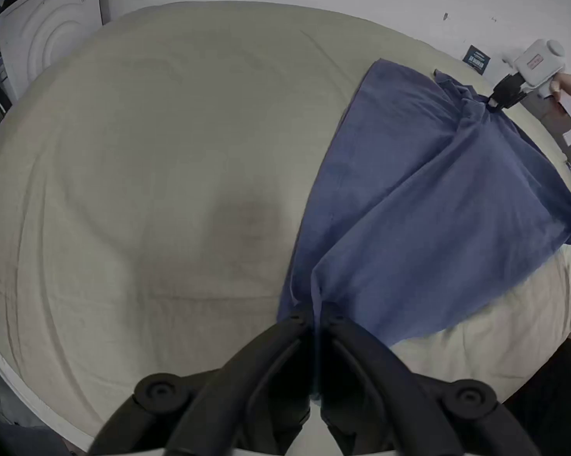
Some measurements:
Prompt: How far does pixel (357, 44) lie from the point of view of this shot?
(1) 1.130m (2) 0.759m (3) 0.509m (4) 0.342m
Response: 4

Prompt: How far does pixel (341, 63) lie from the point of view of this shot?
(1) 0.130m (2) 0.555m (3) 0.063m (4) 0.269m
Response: 4

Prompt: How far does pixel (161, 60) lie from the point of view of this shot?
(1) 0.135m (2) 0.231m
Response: 2

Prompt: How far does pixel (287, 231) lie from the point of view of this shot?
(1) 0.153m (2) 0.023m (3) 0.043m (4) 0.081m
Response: 1

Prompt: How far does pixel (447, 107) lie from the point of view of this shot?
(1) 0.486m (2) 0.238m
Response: 2

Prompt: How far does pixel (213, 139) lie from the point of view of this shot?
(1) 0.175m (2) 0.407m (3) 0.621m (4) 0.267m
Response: 1

